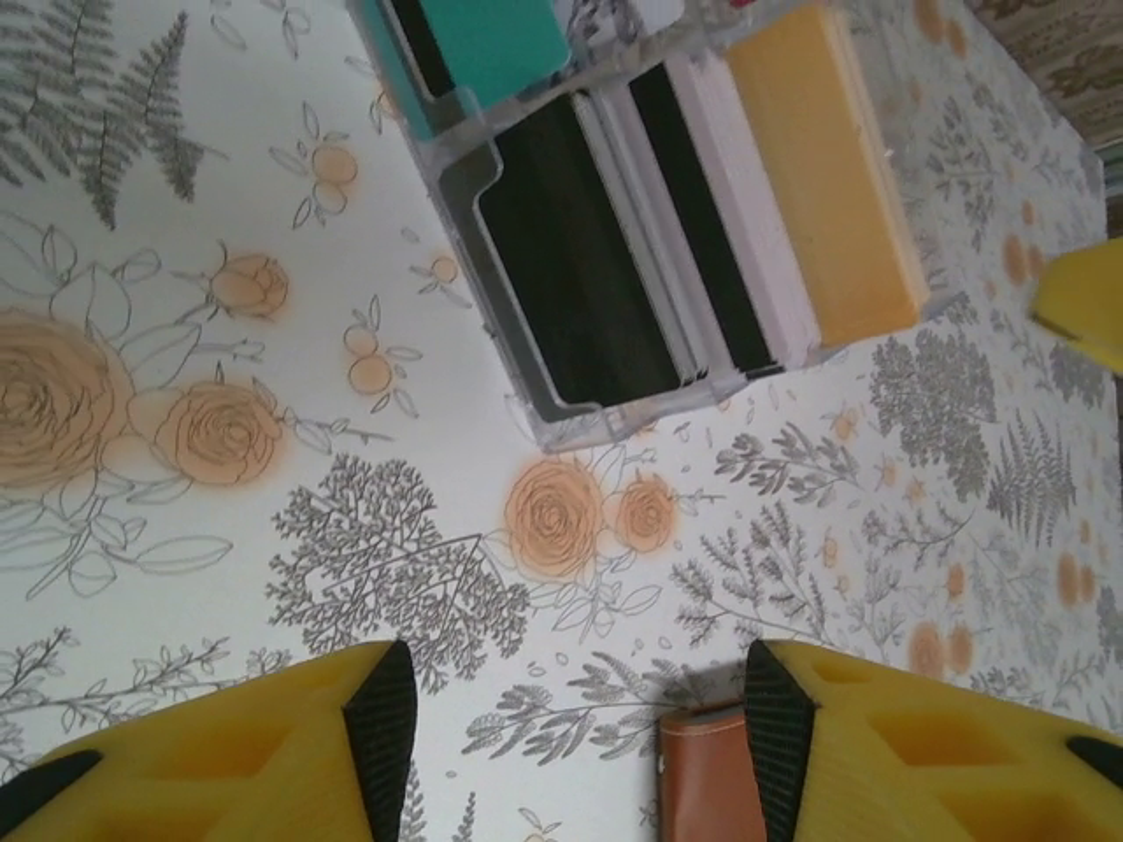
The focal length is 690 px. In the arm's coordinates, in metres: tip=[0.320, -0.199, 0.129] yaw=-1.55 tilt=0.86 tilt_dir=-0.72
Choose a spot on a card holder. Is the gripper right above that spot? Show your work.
Card holder: at (702, 779)
Going straight down, the gripper lands at: (316, 602)
Offset right in the picture ≈ 0.132 m
Offset up in the picture ≈ -0.071 m
Picture right, in the arm's axes = (cos(yaw), sin(yaw)) = (cos(-1.55), sin(-1.55)) = (0.021, -1.000)
Picture up, in the arm's axes = (-sin(yaw), cos(yaw)) = (1.000, 0.021)
Move = offset right × picture right + offset up × picture up = 0.132 × (0.021, -1.000) + (-0.071) × (1.000, 0.021) = (-0.068, -0.133) m
New position = tip + move = (0.320, -0.199) + (-0.068, -0.133) = (0.252, -0.332) m
Distance to move = √((-0.068)² + (-0.133)²) = 0.149 m
Lined up (within 0.02 m)? 0.149 ≥ 0.02, so no
